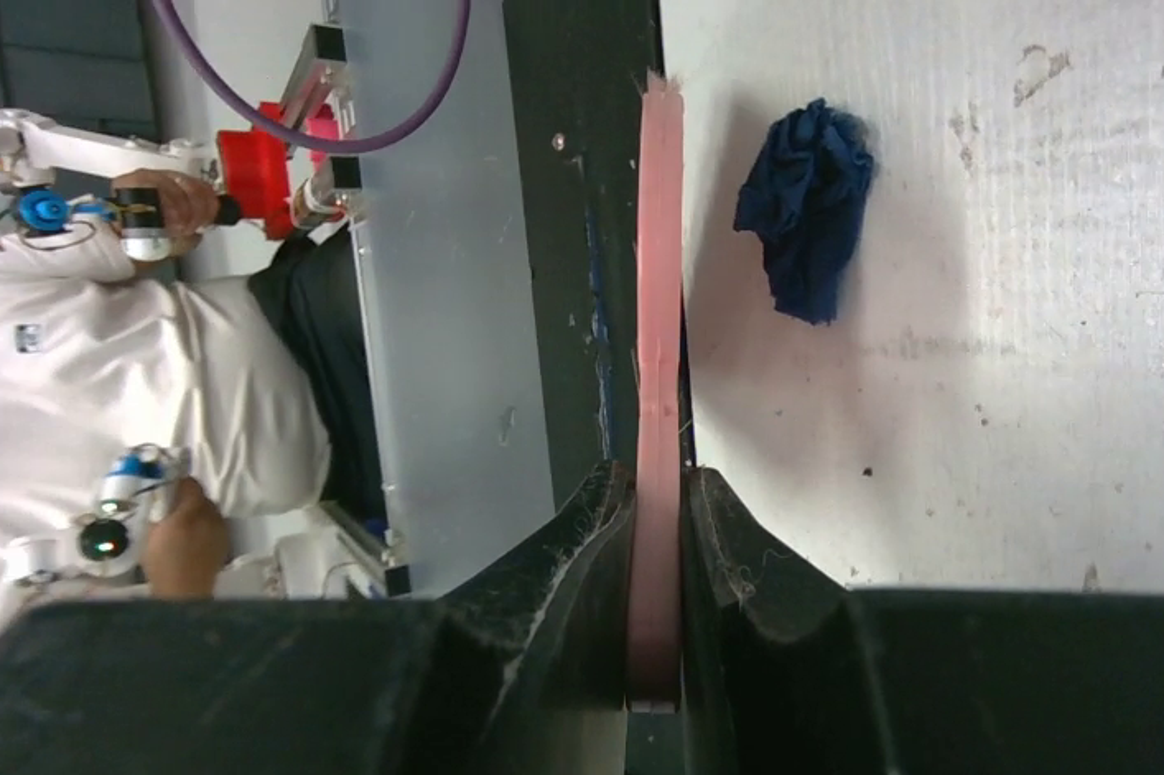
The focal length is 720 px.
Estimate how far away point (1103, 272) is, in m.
0.158
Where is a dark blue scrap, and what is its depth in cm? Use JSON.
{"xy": [804, 196], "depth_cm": 20.7}
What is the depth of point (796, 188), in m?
0.208
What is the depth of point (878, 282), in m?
0.209
